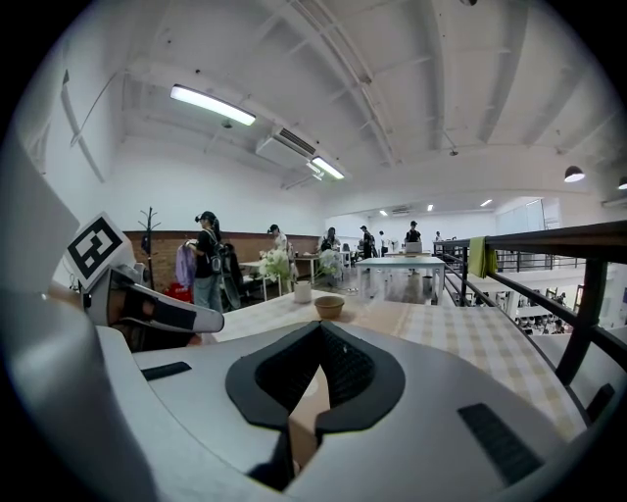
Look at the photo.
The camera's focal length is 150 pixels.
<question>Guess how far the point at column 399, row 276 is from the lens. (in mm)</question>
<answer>3814</answer>
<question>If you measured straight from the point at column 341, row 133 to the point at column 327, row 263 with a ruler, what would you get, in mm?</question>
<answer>3028</answer>
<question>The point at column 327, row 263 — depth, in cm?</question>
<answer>63.0</answer>
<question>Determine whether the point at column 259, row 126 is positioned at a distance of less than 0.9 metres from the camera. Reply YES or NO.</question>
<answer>NO</answer>
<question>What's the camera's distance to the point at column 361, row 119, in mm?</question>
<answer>2064</answer>
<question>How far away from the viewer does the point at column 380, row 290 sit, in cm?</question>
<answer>286.3</answer>
